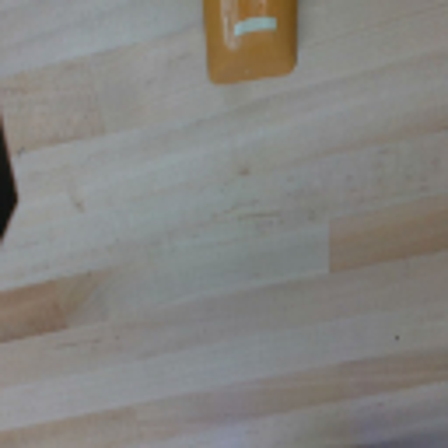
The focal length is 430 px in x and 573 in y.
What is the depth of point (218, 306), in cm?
32.5
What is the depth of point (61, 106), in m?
0.253
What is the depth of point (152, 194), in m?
0.281
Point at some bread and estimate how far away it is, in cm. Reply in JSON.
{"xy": [250, 40], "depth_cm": 21.7}
